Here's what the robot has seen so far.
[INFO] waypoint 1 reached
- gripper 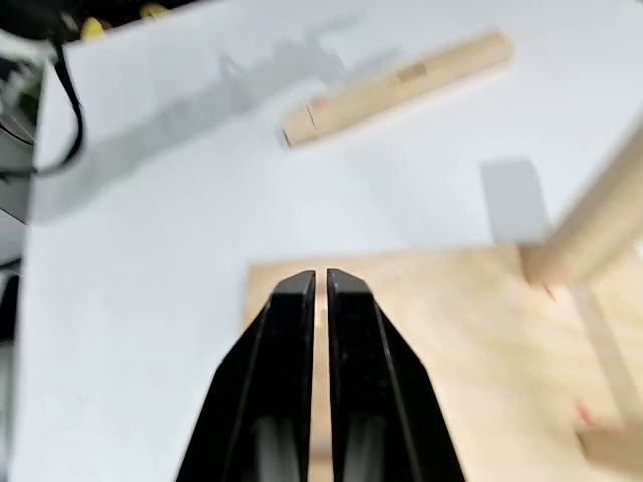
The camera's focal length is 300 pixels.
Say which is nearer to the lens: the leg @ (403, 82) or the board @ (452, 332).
board
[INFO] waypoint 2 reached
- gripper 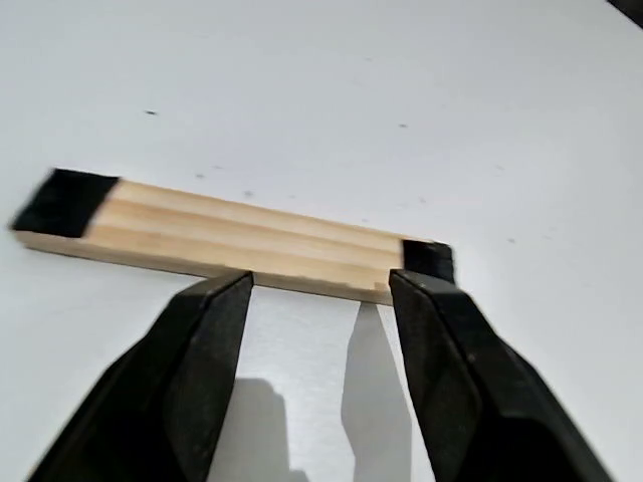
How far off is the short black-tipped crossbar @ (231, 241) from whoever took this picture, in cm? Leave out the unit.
9.8
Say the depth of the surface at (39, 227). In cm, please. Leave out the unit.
8.6
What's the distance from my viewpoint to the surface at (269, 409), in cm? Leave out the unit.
8.6
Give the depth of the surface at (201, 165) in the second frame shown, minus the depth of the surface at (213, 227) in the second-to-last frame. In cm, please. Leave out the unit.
-12.7
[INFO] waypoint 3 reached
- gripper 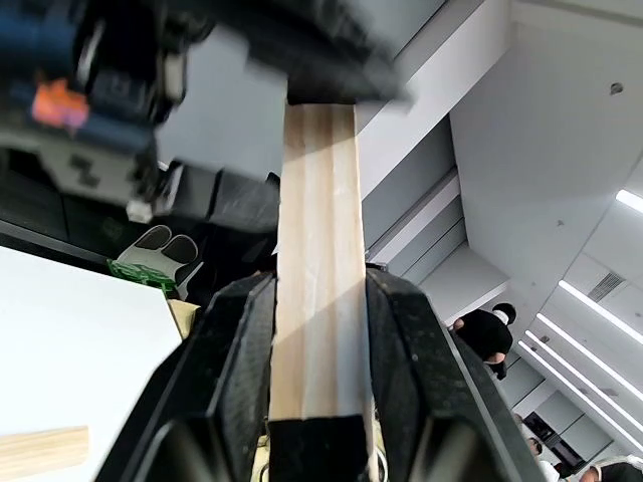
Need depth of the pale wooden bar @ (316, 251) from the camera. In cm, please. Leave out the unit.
9.7
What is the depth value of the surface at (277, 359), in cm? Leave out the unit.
8.5
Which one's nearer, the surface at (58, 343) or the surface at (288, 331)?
surface at (288, 331)
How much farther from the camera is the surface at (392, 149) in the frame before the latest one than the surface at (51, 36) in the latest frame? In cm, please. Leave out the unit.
6.8
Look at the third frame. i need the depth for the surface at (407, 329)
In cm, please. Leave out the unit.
6.2
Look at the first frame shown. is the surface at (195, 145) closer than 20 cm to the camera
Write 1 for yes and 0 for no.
0
